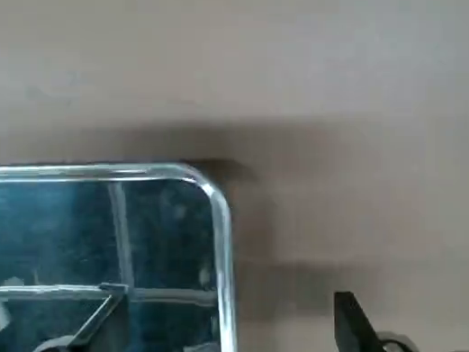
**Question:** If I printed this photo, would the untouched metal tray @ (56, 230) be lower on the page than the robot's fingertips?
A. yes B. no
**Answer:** B

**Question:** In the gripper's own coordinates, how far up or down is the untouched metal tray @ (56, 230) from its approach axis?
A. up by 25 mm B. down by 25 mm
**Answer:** A

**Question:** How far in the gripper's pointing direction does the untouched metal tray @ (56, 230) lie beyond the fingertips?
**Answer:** 17 mm

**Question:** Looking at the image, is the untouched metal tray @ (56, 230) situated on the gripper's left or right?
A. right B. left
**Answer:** B

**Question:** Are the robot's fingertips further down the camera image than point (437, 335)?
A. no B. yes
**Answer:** A

